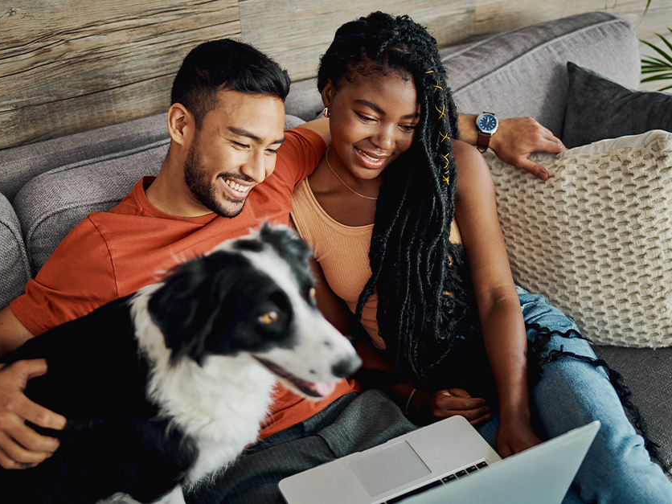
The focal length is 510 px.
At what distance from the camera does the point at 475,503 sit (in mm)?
612

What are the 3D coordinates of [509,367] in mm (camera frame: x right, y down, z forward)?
(361, 241, 1062)

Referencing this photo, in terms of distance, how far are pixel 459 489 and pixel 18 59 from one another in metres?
1.36

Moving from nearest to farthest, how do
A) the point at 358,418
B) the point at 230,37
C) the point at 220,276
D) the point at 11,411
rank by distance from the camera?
the point at 220,276 < the point at 11,411 < the point at 358,418 < the point at 230,37

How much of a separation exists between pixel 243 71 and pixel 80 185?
0.49 metres

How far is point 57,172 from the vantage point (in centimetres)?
114

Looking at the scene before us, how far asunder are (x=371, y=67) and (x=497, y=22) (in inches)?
56.7

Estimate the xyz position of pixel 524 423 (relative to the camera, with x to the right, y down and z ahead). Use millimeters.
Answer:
(371, 337, 1002)

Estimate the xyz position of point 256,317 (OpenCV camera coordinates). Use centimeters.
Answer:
(-9, 7, 55)

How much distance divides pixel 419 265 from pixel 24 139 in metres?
1.08

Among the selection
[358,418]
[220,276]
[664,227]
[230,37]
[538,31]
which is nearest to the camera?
[220,276]

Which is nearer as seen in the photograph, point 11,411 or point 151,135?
point 11,411

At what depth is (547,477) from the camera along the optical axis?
2.18 ft

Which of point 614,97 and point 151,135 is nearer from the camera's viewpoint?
point 151,135

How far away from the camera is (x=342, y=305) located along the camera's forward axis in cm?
101

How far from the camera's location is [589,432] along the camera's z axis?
2.06 ft

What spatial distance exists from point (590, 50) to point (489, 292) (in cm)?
128

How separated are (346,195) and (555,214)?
1.79ft

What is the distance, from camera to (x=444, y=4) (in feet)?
6.50

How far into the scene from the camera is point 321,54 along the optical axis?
1.80 meters

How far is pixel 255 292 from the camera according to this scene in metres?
0.55

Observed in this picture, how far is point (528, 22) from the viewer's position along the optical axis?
7.40ft

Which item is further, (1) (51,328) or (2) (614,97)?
(2) (614,97)
